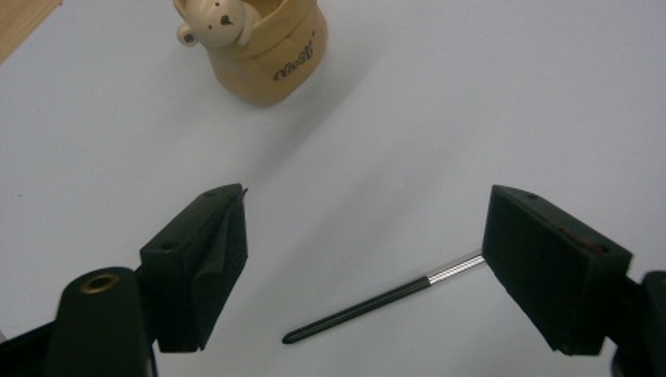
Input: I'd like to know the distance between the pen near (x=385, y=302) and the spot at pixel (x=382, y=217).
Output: 5.5 centimeters.
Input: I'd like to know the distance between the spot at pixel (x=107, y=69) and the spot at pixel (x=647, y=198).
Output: 40.2 centimeters.
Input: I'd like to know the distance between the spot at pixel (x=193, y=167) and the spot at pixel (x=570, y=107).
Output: 26.9 centimeters.
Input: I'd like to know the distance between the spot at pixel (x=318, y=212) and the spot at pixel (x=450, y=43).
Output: 15.6 centimeters.
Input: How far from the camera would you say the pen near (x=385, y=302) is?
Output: 22.1 centimeters.
